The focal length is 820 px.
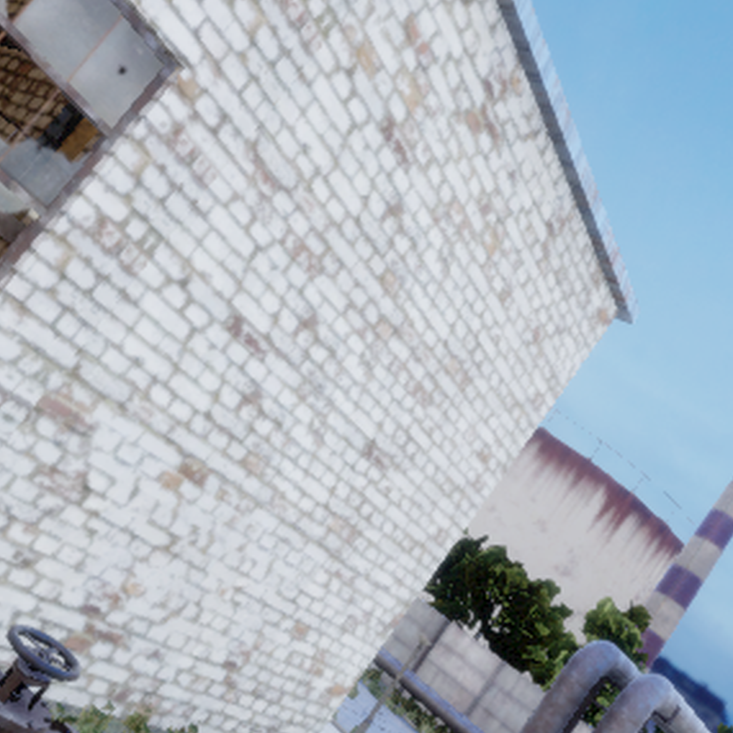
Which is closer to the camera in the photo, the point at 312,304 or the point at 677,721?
the point at 312,304

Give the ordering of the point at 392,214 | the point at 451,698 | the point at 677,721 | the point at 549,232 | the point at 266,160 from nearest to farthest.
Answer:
the point at 266,160 → the point at 392,214 → the point at 549,232 → the point at 677,721 → the point at 451,698

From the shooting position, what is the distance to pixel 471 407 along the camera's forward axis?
1476 centimetres

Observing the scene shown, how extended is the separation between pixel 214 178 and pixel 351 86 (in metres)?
2.19

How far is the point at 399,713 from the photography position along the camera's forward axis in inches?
1120

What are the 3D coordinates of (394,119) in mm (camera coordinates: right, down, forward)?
(355, -3198, 11029)

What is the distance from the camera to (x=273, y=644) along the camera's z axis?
13332mm

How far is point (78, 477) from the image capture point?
960 cm

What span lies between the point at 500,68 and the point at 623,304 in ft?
21.1

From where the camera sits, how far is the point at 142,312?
943cm

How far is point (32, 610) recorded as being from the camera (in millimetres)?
9806

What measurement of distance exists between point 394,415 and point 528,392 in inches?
146

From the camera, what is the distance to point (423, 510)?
14.9m

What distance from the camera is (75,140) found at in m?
11.6

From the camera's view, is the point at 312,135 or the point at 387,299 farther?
the point at 387,299

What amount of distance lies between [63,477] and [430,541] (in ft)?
26.1

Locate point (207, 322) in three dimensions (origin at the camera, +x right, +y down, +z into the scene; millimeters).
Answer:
(-1966, -509, 10102)

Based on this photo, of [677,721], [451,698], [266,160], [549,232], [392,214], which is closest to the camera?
[266,160]

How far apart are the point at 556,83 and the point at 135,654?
10.4 meters

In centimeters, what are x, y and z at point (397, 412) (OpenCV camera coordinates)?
(48, 79, 1333)

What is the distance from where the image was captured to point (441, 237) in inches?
493

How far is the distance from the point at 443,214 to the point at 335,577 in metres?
6.24

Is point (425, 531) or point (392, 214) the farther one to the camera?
point (425, 531)
